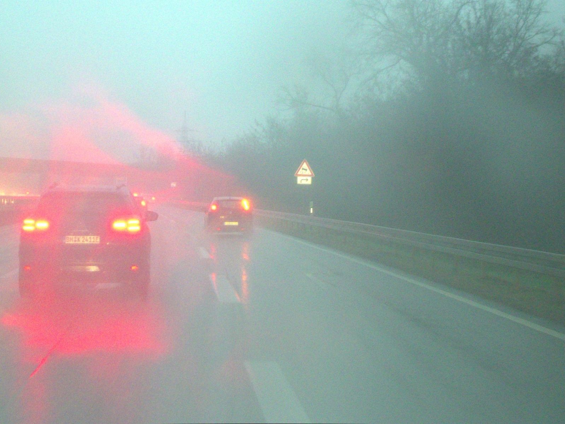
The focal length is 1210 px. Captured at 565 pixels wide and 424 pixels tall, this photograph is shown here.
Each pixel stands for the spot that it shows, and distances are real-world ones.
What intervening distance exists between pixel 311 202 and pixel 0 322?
35.3 meters

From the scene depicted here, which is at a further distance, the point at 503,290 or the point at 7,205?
the point at 503,290

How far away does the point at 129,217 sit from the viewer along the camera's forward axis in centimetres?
1591

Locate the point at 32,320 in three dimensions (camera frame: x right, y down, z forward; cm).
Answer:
(-325, 140, 1567)

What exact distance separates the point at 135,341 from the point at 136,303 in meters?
0.50

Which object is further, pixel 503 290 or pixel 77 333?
pixel 503 290

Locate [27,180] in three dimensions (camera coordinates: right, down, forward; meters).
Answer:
(-3.32, -0.41, 15.68)

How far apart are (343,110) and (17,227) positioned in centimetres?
3546

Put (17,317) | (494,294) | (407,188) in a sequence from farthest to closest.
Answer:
(407,188), (494,294), (17,317)

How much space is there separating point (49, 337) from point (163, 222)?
6.83 feet

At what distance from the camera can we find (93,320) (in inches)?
621

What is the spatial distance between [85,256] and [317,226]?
35.0 m

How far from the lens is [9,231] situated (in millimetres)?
15698

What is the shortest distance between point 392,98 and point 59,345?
118ft

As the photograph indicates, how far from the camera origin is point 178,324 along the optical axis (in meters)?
15.9

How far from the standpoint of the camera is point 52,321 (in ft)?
51.7

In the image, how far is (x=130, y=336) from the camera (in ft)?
51.9

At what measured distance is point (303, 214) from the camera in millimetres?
50576

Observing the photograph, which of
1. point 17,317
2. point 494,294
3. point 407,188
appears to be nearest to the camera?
point 17,317

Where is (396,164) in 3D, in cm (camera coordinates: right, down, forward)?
(472, -194, 5018)

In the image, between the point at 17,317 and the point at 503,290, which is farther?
the point at 503,290

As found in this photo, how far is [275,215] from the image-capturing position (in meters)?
50.6

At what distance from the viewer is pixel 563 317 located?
1526 centimetres
